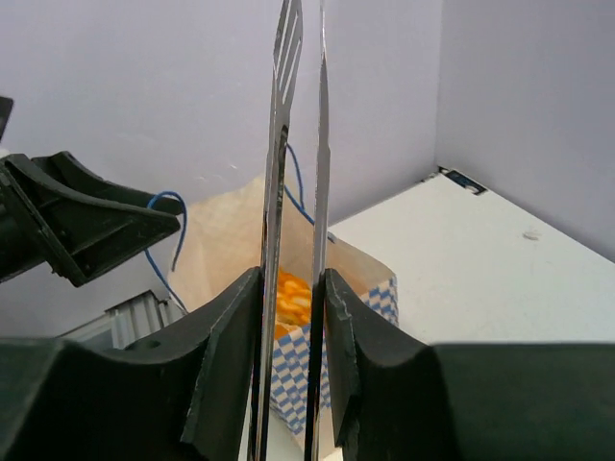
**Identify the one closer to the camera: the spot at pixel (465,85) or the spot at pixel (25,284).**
the spot at pixel (25,284)

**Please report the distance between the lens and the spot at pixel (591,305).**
roughly 59.5 centimeters

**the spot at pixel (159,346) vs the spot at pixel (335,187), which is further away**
the spot at pixel (335,187)

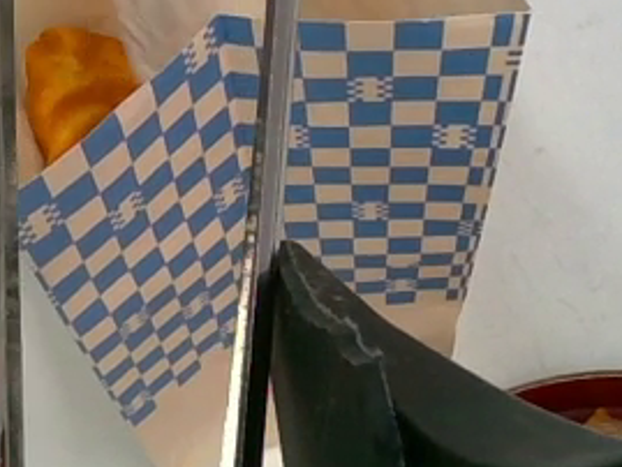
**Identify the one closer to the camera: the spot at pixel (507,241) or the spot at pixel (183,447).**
the spot at pixel (183,447)

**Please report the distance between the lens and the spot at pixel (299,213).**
roughly 31.0 centimeters

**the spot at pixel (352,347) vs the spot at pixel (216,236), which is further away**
the spot at pixel (216,236)

